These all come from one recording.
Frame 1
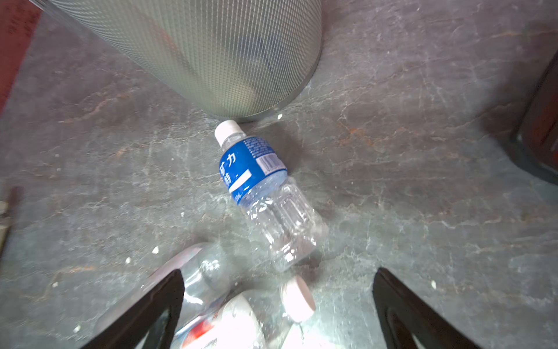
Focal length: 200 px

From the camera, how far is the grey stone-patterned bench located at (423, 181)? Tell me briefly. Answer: It's roughly 20.3 cm from the lens.
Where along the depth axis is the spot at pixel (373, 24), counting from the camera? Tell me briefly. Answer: 25.1 cm.
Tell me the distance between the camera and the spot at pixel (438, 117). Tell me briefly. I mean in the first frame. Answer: Its depth is about 21.1 cm.
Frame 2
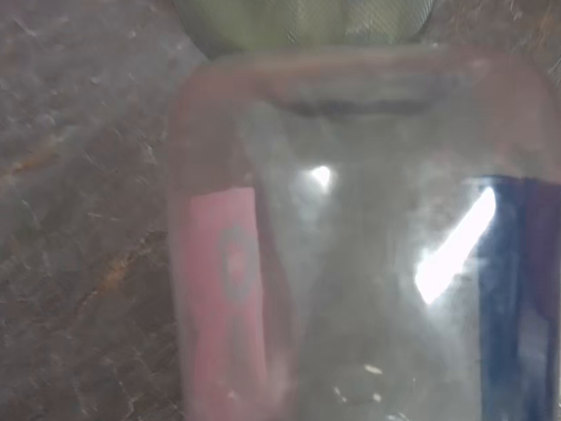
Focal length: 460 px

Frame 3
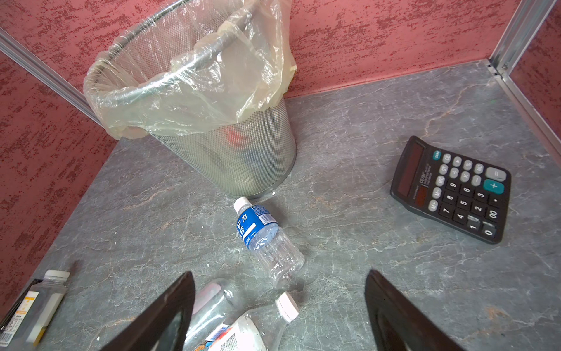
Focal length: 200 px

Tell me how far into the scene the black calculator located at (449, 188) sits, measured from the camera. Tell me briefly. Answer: Roughly 30.0 cm.
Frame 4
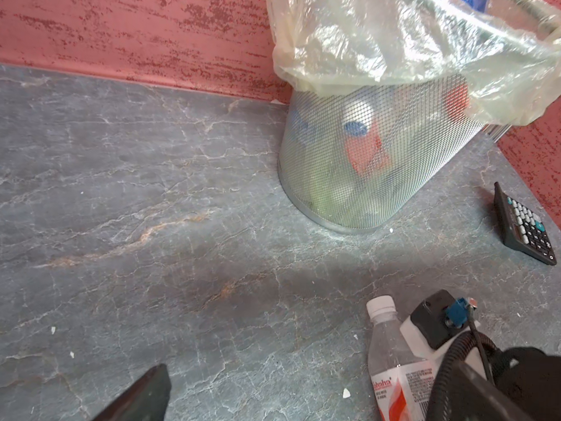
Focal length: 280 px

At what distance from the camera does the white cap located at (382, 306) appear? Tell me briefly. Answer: About 34.1 cm.
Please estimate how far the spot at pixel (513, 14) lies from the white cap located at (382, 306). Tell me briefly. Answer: About 35.6 cm apart.
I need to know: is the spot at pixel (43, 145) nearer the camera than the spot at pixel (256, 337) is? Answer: No.
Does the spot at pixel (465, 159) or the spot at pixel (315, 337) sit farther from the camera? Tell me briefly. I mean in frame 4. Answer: The spot at pixel (465, 159), it's more distant.
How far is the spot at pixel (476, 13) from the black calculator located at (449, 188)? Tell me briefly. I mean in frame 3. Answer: My estimate is 35.4 cm.
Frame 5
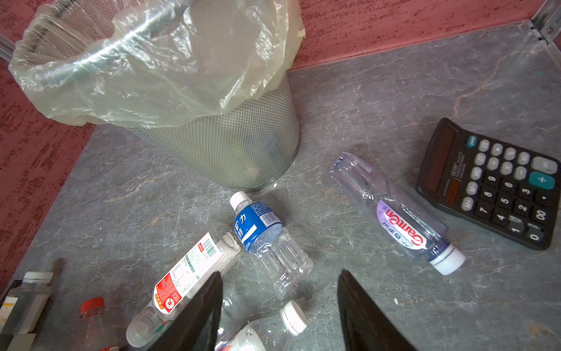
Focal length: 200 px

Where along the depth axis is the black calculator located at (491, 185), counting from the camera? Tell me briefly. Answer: Estimated at 25.0 cm.
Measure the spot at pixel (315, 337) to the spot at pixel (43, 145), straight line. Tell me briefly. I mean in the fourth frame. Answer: Around 40.2 cm, point to point.
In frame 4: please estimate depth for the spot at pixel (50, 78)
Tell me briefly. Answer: 45.5 cm.
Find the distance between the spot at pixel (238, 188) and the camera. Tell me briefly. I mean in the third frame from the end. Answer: 38.9 cm, roughly.
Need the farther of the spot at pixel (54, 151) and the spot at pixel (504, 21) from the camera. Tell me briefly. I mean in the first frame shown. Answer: the spot at pixel (54, 151)
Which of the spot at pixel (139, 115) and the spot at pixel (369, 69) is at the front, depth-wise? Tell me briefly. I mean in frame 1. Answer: Should be the spot at pixel (369, 69).
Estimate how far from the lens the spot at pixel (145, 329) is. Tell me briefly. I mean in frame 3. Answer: 6.3 cm.
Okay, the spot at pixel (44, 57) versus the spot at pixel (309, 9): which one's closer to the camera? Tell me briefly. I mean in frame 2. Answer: Going with the spot at pixel (309, 9).
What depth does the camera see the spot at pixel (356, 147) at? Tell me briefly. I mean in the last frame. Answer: It's roughly 35.0 cm from the lens.
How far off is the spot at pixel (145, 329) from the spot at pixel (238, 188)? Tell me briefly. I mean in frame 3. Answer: Somewhere around 32.8 cm.
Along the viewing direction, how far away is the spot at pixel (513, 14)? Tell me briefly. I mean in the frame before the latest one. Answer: Looks like 30.5 cm.
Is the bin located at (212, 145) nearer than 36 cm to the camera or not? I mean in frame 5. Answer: Yes.
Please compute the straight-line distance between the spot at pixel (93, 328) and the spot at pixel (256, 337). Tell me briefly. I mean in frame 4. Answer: approx 15.4 cm
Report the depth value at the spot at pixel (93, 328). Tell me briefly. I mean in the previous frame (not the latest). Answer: About 28.5 cm.
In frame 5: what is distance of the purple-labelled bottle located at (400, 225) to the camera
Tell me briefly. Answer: Approximately 23.8 cm.
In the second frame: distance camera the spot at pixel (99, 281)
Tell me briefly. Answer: It's roughly 31.5 cm from the lens.
